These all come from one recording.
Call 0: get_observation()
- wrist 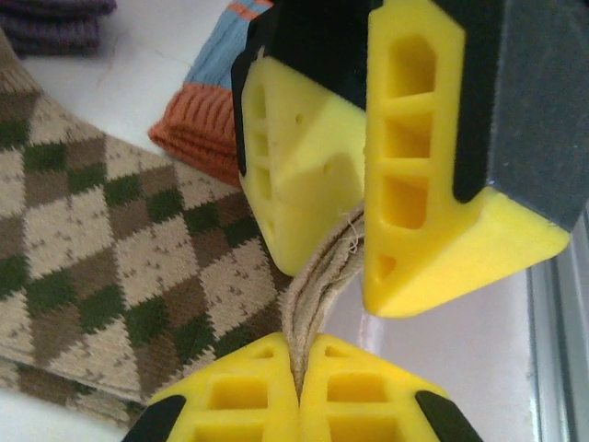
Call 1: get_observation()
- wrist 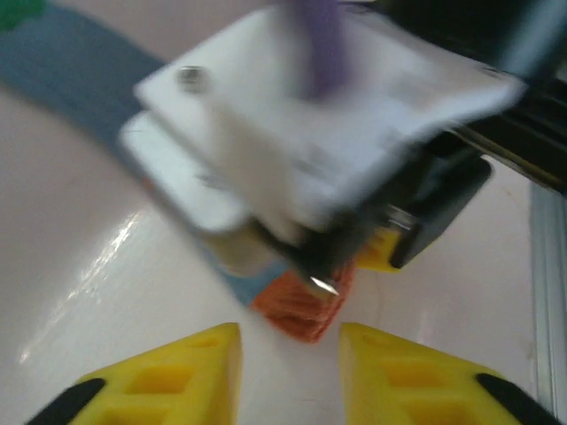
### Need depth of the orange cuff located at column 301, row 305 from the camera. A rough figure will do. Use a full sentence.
In this image, the depth of the orange cuff located at column 301, row 305 is roughly 139 mm.

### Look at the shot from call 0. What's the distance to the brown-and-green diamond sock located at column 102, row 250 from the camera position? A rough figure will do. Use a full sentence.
From where the picture was taken, the brown-and-green diamond sock located at column 102, row 250 is about 116 mm away.

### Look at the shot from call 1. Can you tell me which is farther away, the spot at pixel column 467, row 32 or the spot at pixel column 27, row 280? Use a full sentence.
Out of the spot at pixel column 467, row 32 and the spot at pixel column 27, row 280, the one further from the camera is the spot at pixel column 27, row 280.

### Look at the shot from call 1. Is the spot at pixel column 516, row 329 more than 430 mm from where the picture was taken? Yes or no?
no

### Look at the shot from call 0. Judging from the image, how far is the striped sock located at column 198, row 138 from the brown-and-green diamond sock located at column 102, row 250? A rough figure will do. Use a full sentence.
The Euclidean distance from the striped sock located at column 198, row 138 to the brown-and-green diamond sock located at column 102, row 250 measures 54 mm.

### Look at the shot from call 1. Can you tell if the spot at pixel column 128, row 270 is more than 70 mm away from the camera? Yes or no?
yes

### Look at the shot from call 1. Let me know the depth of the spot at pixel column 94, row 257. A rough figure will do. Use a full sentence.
Measured from the camera, the spot at pixel column 94, row 257 is 166 mm away.

